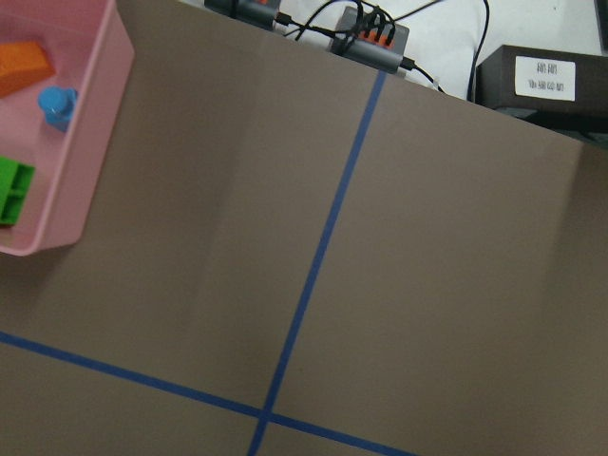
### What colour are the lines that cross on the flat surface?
Blue

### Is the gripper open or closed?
Can't tell, no gripper is visible

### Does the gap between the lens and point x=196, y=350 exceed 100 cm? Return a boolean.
False

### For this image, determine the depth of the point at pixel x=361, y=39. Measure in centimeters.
About 56.8 cm.

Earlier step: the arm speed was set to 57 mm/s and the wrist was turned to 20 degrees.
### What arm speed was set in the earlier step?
The arm speed was set to 57 mm/s.

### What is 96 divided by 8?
12

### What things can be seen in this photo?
There is a bin with a few small objects in it, a flat surface with crossing lines, some cables plugged into small boxes, and a dark box with a white label.

